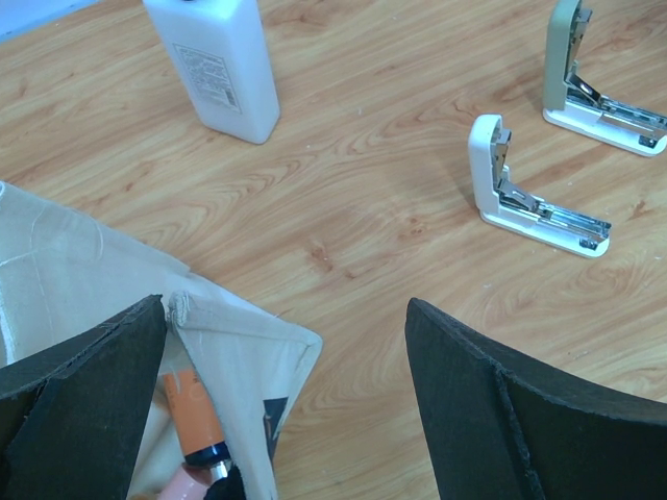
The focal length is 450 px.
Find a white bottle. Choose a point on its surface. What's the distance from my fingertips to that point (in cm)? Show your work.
Where the fingertips would meet: pixel (284, 307), depth ≈ 14.9 cm
White bottle: pixel (211, 31), depth ≈ 32.0 cm
Ahead = object depth - fingertip depth = 32.0 - 14.9 = 17.1 cm
Right of the fingertips ≈ -5.4 cm
Down from the fingertips ≈ -17.7 cm
Straight-line distance = √(ahead² + right² + down²) = √(17.1² + (-5.4)² + (-17.7)²) = 25.2 cm
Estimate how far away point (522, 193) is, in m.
0.37
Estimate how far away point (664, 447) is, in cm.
4.9
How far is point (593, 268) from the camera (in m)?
0.38
